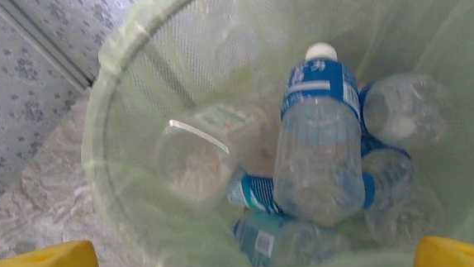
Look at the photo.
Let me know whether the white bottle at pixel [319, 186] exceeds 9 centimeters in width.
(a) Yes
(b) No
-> b
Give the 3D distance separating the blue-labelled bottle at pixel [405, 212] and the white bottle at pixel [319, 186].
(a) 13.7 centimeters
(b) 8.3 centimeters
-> b
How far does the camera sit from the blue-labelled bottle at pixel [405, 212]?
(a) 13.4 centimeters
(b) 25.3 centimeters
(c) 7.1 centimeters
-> b
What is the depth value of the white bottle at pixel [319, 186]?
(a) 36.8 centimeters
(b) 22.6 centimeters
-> b
